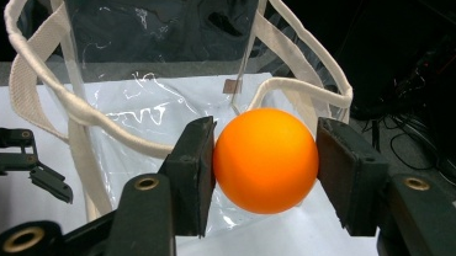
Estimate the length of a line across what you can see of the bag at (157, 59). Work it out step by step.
Real size ≈ 24.3 cm
Edge pixels: (18, 113), (288, 10)
Apparent size = sqrt((288 - 18)^2 + (113 - 10)^2) = 289 px
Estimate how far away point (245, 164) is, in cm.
8.8
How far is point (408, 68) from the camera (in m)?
1.614
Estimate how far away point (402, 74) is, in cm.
164.0
